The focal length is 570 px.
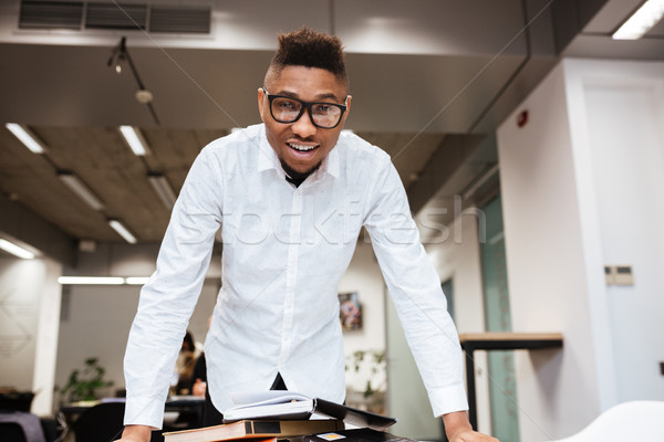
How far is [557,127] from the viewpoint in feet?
9.89

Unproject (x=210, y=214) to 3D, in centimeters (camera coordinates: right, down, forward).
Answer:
(-22, -1, 104)

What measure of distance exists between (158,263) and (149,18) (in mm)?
2181

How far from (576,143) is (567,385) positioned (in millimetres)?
1221

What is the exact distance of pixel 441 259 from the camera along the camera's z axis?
20.9 feet

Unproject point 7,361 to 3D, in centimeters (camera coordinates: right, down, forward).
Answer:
(-413, 179, 727)

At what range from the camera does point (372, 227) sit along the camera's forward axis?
1156mm

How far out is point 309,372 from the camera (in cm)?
114

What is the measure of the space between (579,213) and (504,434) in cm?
258

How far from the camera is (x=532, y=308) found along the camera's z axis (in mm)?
3367

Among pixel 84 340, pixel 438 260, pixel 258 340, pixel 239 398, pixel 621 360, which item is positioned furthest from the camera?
pixel 84 340

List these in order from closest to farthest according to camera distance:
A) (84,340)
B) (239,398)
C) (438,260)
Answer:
1. (239,398)
2. (438,260)
3. (84,340)

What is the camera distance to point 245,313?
1134mm

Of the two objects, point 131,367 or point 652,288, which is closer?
point 131,367

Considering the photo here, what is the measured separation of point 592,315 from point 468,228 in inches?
114

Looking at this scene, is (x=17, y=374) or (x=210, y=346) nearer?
(x=210, y=346)

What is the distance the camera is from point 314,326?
1.16 meters

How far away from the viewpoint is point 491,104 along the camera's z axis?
350cm

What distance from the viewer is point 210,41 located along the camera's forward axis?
9.18ft

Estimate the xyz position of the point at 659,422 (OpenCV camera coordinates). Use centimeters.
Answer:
(62, 38, 108)

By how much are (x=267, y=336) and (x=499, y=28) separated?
2.39 meters

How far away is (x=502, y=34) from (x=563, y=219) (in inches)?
39.4

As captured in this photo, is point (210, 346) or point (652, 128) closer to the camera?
point (210, 346)
